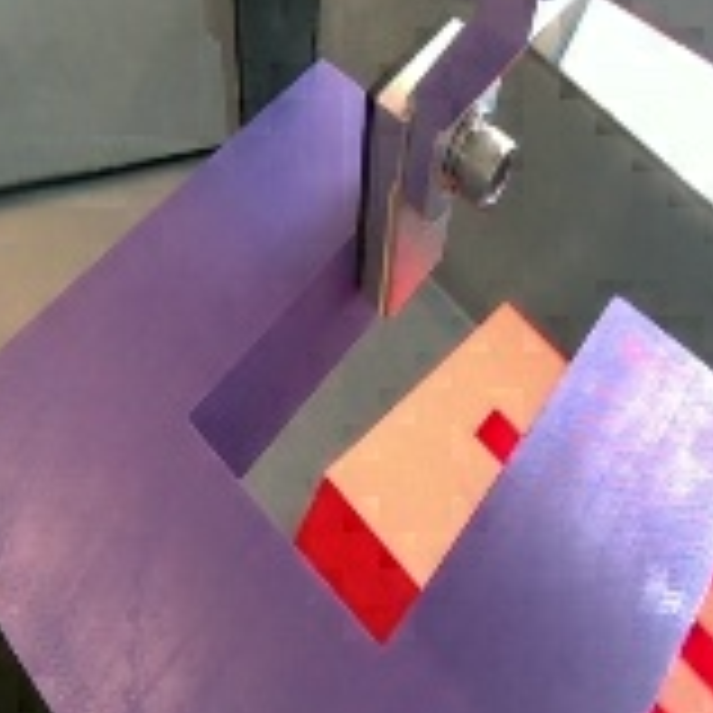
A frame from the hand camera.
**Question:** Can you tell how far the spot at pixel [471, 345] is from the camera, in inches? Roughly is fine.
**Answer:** 17 in

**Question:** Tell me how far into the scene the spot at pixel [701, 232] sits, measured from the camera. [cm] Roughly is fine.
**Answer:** 50 cm

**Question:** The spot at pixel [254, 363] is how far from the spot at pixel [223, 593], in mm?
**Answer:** 47 mm

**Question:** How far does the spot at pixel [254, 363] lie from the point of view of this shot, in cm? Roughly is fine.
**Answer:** 17 cm

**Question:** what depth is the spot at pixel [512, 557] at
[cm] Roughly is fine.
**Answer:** 15 cm

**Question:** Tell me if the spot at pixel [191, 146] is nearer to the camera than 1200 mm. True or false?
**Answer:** True

